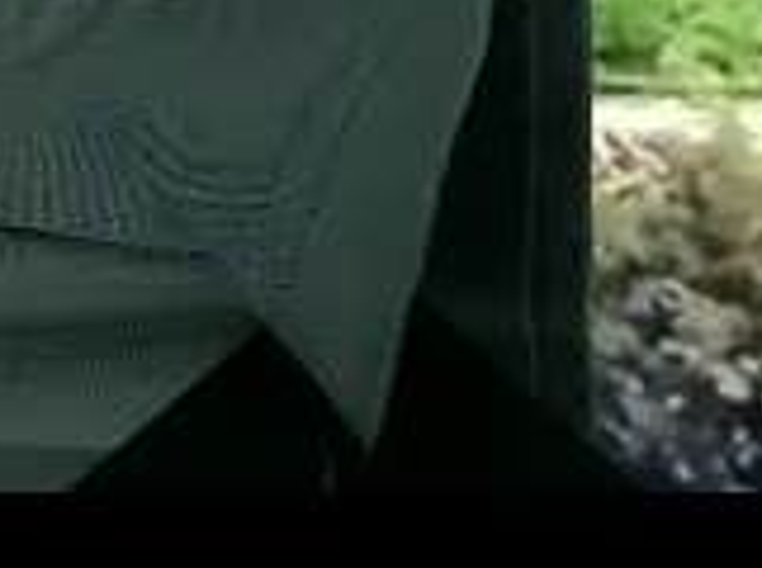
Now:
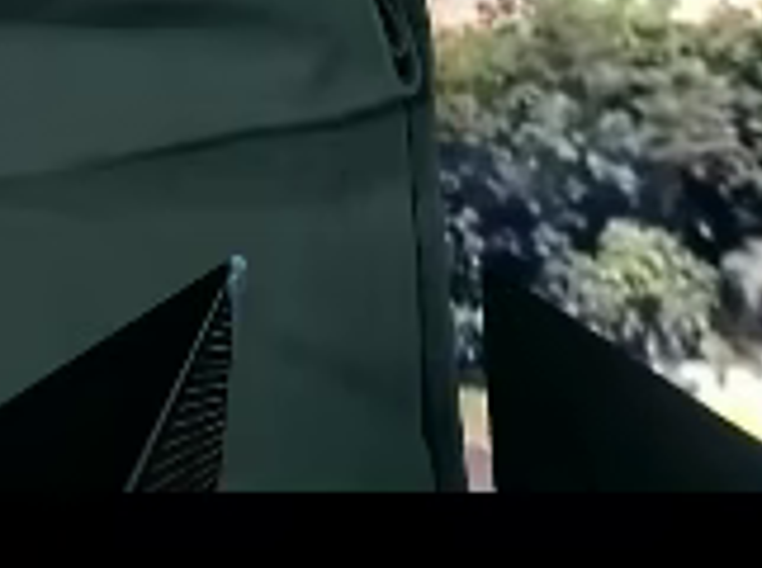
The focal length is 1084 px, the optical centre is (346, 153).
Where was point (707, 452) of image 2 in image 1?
on the gripper
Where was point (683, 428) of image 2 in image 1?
on the gripper
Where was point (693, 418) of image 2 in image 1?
on the gripper
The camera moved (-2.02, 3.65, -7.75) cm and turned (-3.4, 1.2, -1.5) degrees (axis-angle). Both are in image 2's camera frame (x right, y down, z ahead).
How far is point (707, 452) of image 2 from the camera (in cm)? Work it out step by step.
Same point in image 1: it moves with the camera, so can't triangulate
Depth: about 14.7 cm
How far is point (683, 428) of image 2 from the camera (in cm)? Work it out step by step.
Same point in image 1: it moves with the camera, so can't triangulate
Depth: about 15.4 cm
